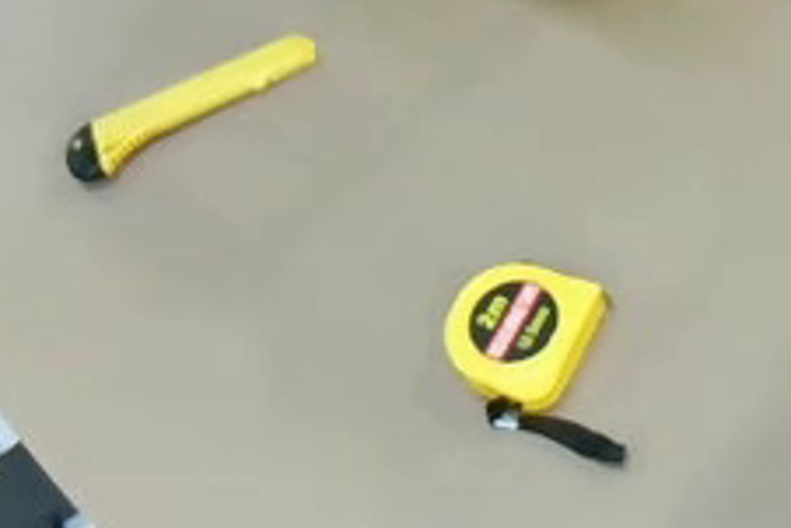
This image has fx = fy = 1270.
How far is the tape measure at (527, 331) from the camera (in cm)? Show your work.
Real span ≈ 7.4 cm
Edge pixels: (520, 263), (539, 433)
Apparent span = √((539 − 520)² + (433 − 263)²) = 171 px
Depth = focal length × real span ÷ apparent span = 1270 × 7.4 ÷ 171 = 55.0 cm
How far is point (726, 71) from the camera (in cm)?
60.0
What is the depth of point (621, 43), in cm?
62.1
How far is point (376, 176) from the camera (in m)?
0.61
